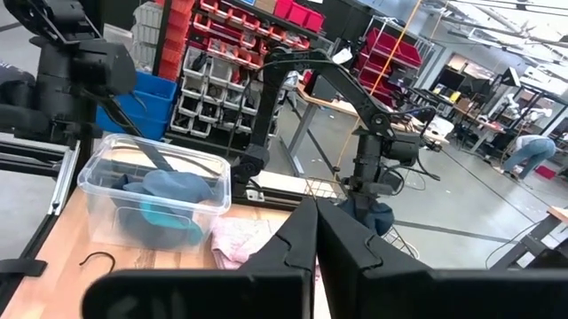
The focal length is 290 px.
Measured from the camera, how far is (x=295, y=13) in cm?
208.0

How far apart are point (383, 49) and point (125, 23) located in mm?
4045

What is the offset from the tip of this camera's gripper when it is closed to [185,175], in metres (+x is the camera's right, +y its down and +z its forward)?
(-0.220, 0.012, 0.490)

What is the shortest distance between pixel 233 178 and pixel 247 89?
5.201ft

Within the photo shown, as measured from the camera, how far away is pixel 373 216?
0.672m

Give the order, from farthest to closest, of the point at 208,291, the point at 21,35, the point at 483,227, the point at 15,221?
the point at 483,227 → the point at 21,35 → the point at 15,221 → the point at 208,291

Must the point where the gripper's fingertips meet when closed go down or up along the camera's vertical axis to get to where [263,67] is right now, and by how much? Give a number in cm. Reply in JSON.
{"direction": "up", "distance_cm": 21.9}

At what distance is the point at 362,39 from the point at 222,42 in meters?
3.608

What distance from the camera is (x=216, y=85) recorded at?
7.248 ft

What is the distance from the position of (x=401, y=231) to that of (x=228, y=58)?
7.026 feet

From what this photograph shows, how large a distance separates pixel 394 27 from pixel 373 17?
42.0cm

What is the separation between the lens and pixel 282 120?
373.0 cm

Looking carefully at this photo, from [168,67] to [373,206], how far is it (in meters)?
2.354

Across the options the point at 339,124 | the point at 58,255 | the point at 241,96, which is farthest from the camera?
the point at 339,124

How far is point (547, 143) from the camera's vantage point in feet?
16.137

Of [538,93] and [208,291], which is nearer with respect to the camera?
[208,291]

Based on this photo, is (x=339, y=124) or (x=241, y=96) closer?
(x=241, y=96)

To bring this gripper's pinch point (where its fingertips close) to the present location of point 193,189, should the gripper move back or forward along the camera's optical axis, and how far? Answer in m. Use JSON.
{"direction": "forward", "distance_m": 0.471}

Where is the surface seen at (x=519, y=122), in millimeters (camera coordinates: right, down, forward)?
(4347, -712, 5253)

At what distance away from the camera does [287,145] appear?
3190 mm

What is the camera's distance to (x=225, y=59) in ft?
7.072

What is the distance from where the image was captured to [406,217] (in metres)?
2.919

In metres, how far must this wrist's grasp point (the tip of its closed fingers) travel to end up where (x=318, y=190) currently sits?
0.862

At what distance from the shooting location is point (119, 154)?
0.591 m

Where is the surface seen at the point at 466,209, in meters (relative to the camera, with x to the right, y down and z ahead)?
(2.363, 0.633, 3.705)

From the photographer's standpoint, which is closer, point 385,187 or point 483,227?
point 385,187

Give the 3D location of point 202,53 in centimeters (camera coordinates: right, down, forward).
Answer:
(-63.6, -83.2, 220.7)
